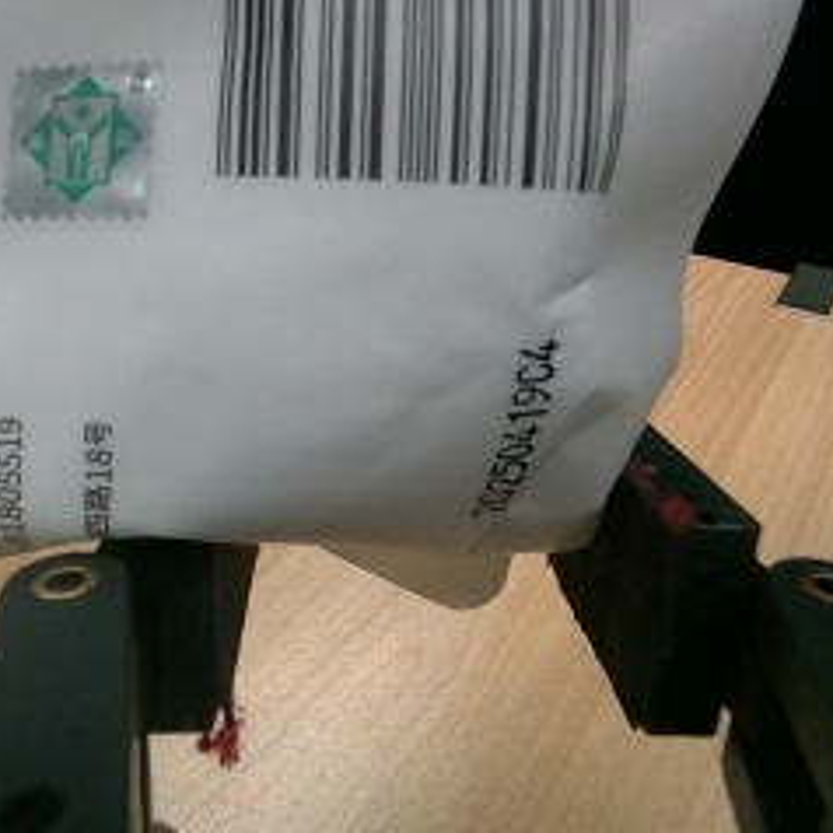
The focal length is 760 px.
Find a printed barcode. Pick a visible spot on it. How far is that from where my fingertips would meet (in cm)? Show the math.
Where the fingertips would meet: pixel (394, 463), depth ≈ 11.4 cm
Printed barcode: pixel (397, 89), depth ≈ 5.5 cm
Ahead = object depth − fingertip depth = 5.5 − 11.4 = -5.9 cm
Right of the fingertips ≈ -0.5 cm
Down from the fingertips ≈ -3.1 cm
Straight-line distance = √(ahead² + right² + down²) = √((-5.9)² + (-0.5)² + (-3.1)²) = 6.7 cm
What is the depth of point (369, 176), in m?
0.056
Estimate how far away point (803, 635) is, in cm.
6.1
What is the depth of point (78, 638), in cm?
5.6
